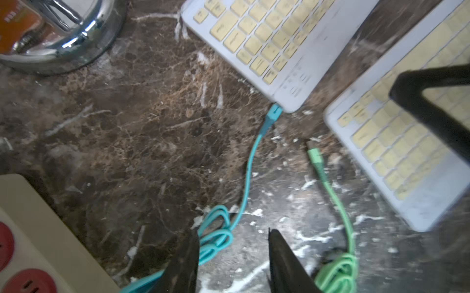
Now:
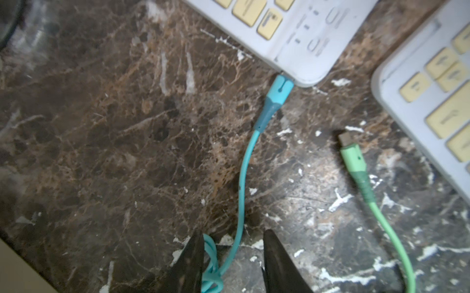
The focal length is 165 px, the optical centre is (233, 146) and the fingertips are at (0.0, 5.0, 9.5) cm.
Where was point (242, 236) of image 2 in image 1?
[245, 206]
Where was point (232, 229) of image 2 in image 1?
[239, 201]
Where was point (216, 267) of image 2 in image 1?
[228, 226]
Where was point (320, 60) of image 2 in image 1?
[296, 99]
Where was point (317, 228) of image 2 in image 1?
[294, 201]
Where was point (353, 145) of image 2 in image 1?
[314, 148]
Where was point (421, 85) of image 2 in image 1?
[347, 118]
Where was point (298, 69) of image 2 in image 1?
[284, 102]
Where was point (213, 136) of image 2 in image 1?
[231, 136]
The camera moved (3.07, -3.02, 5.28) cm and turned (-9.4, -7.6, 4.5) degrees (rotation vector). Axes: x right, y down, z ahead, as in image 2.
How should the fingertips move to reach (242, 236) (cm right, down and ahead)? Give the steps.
Same point in image 1: (245, 206)
Lens distortion: small
Without the rotation = (245, 206) rotated by (9.4, 7.6, -4.5) degrees = (270, 176)
Parallax in y = 176 - 236 = -60 px
Pixels from centre = 176 - 146 = 30 px
Depth = (focal length * move down - pixels from centre * move ahead) / parallax = (165 * (-3.02) - 30 * 5.28) / (-60) = (-498.3 - 158.4) / (-60) = -656.7 / (-60) = 10.9 cm
Right of the camera: about 0.6 cm
Down from the camera: about 5.6 cm
Offset = (right, down, depth) - fingertips = (0.6, 5.6, 10.9) - (0.0, 5.0, 9.5) = (0.6, 0.6, 1.4) cm
Between the fingers? maybe
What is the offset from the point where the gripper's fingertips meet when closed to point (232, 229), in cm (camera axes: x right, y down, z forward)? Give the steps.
Same point in image 1: (239, 201)
Lens distortion: small
Without the rotation = (239, 201) rotated by (9.4, 7.6, -4.5) degrees = (264, 171)
Parallax in y = 171 - 229 = -58 px
Pixels from centre = 171 - 146 = 25 px
Depth = (focal length * move down - pixels from centre * move ahead) / parallax = (165 * (-3.02) - 25 * 5.28) / (-58) = (-498.3 - 132) / (-58) = -630.3 / (-58) = 10.9 cm
Right of the camera: about -0.1 cm
Down from the camera: about 5.2 cm
Offset = (right, down, depth) - fingertips = (-0.1, 5.2, 10.9) - (0.0, 5.0, 9.5) = (-0.1, 0.2, 1.4) cm
Between the fingers? maybe
